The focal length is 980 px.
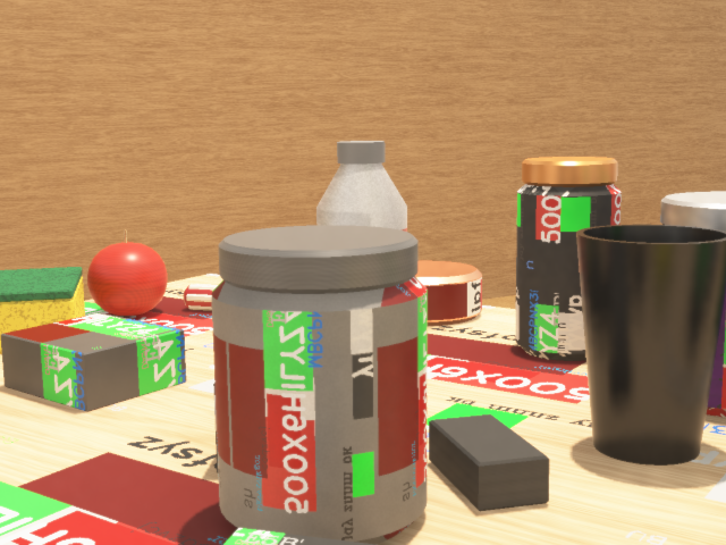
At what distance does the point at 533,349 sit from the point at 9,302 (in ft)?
1.10

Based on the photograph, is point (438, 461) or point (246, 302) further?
point (438, 461)

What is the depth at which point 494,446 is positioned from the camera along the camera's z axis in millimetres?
397

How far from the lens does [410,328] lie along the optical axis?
34.6 cm

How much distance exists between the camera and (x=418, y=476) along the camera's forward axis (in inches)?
14.19

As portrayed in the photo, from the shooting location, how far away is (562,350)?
59.8 cm

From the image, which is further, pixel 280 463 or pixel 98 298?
pixel 98 298

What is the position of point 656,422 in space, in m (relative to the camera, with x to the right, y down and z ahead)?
(0.126, 0.065, 0.426)

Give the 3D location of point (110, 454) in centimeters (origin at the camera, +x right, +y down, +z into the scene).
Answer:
(-11.6, 8.4, 44.7)

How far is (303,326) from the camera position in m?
0.33

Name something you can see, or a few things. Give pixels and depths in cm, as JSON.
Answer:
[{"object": "block", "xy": [489, 462], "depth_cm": 38.0}, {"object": "jar", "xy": [553, 249], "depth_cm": 59.0}]

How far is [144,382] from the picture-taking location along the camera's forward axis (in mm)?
538

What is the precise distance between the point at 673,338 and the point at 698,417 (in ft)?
0.14

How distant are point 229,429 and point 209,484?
0.07 metres

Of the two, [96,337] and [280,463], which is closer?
[280,463]

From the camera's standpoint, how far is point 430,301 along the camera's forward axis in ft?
2.28

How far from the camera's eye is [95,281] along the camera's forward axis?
72.3cm

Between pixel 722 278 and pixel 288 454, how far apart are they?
203 millimetres
